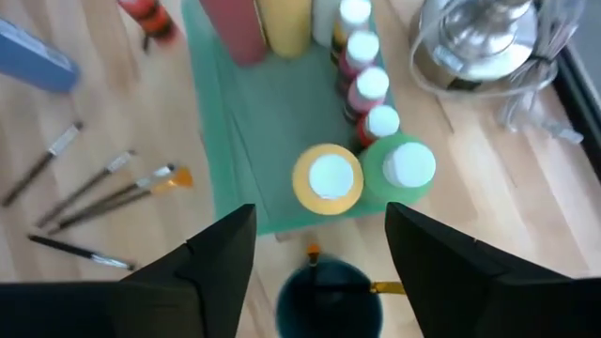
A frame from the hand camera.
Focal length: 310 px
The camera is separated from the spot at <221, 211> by 34.6cm.
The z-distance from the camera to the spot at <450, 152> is 34.6cm.
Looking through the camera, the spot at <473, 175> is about 34.2cm away.
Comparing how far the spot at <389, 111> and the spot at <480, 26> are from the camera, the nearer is the spot at <389, 111>.
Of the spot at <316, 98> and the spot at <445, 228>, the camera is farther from the spot at <316, 98>.
